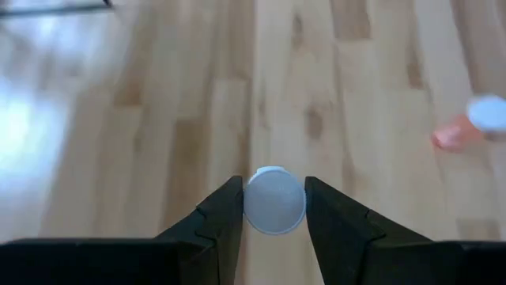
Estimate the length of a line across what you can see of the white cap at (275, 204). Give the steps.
Physical size ~ 2.7 cm
Edges: (275, 166), (275, 234)
Apparent size = 234 - 166 = 68 px
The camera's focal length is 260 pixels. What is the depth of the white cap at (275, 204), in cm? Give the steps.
Depth = focal length * physical size / apparent size = 260 * 2.7 / 68 = 10.3 cm
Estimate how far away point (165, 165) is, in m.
0.274
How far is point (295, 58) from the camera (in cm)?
29.2
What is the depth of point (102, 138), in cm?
29.4
